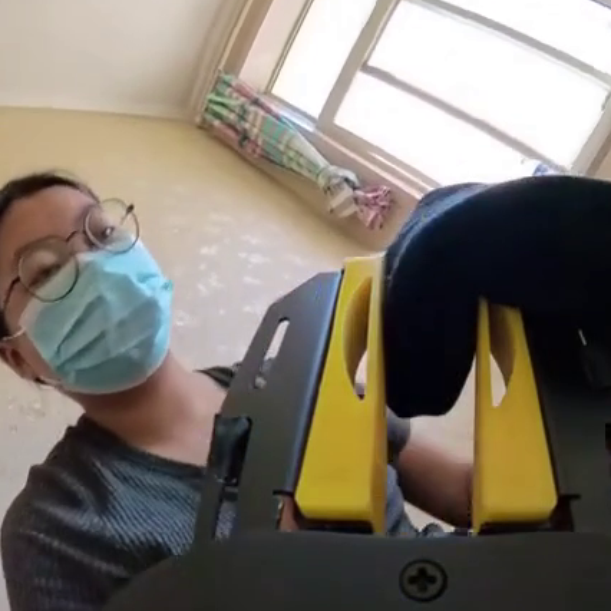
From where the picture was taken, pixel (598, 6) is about 135.4 centimetres away.
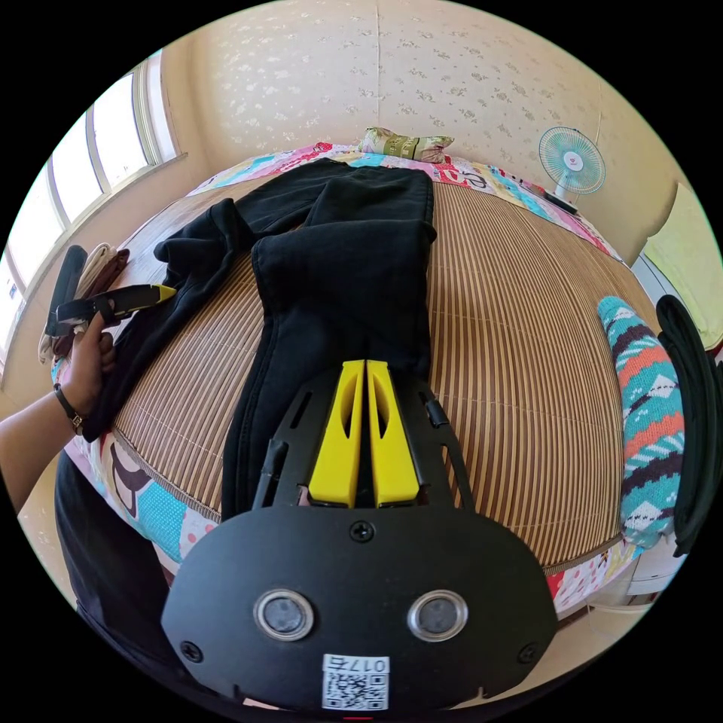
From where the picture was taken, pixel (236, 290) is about 27.3 centimetres away.
